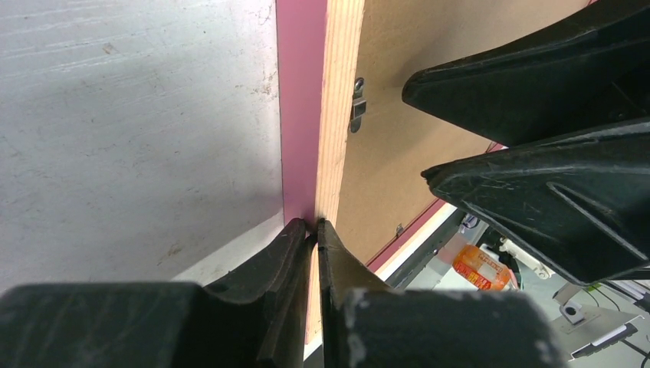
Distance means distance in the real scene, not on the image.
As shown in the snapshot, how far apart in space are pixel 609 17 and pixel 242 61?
13.9cm

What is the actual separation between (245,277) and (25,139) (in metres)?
0.055

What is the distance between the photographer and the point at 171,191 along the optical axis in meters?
0.103

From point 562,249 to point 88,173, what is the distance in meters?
0.165

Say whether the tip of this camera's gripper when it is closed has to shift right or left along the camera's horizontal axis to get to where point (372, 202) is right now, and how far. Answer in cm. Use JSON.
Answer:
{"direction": "right", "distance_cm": 3.7}

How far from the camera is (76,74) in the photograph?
0.069 m

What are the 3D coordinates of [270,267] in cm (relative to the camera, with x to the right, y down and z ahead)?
(-1.4, 2.1, 8.9)

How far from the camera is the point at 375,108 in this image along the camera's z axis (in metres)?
0.157

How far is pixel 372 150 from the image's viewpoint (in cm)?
17.8

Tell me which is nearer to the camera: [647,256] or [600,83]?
[647,256]

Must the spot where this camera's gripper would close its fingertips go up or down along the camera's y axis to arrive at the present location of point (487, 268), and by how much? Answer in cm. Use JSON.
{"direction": "down", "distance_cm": 22.6}

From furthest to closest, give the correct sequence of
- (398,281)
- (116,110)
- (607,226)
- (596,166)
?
1. (398,281)
2. (607,226)
3. (596,166)
4. (116,110)

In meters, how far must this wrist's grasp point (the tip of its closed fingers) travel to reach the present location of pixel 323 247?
0.043

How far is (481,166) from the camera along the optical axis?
0.346 ft

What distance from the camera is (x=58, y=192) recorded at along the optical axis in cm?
7.9

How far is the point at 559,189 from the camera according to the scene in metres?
0.112

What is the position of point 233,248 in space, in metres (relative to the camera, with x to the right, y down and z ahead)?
(-0.039, 0.026, 0.144)

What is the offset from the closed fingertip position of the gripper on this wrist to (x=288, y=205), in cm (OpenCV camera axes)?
(-1.0, -0.9, 0.0)

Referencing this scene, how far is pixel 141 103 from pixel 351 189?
0.397 feet

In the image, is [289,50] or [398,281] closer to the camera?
[289,50]

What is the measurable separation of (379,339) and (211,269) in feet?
0.408

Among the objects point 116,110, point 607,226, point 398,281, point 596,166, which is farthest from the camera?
point 398,281

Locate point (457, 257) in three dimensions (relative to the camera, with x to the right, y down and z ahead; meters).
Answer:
(0.416, 0.216, 1.025)

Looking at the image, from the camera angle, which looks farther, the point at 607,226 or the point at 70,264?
the point at 607,226

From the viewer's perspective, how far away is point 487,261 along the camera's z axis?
1008mm

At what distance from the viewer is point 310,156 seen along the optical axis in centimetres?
12.1
